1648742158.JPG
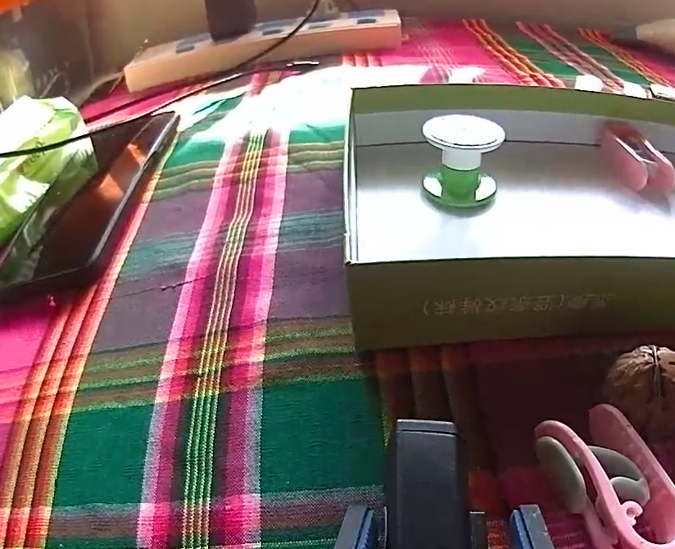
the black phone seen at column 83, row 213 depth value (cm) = 26.5
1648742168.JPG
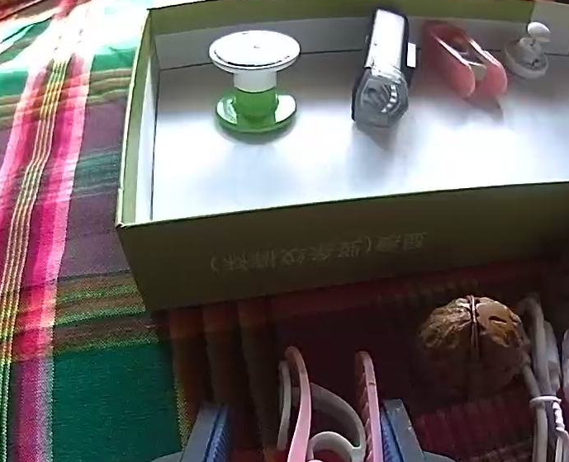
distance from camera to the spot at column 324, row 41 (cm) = 23.9
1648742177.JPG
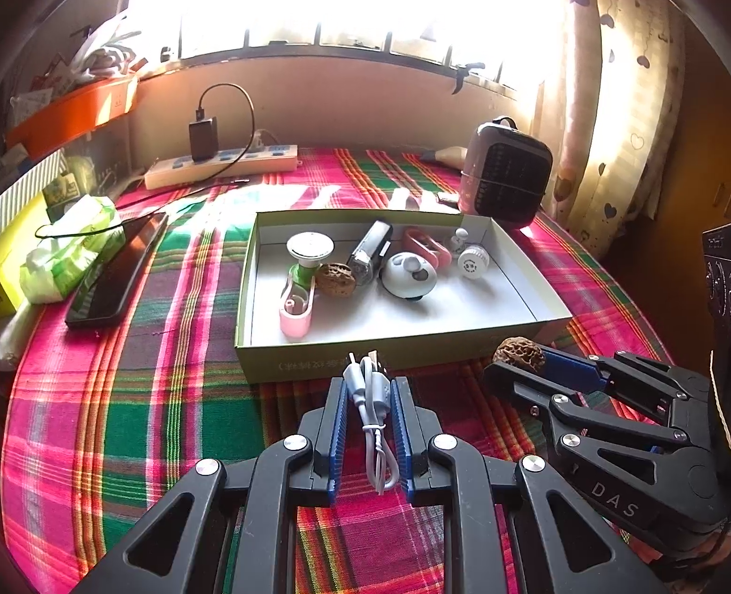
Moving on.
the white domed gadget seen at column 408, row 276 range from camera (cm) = 21.8
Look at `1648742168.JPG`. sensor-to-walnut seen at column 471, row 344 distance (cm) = 10.8
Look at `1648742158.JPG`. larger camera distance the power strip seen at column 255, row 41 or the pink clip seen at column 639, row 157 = power strip
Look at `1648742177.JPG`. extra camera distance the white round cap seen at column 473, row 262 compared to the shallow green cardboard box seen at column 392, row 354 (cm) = 8.4
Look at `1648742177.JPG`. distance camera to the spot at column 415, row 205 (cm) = 35.6
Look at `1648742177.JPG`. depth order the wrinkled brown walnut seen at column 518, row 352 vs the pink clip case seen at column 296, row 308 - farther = pink clip case
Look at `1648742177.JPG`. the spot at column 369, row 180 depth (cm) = 40.5
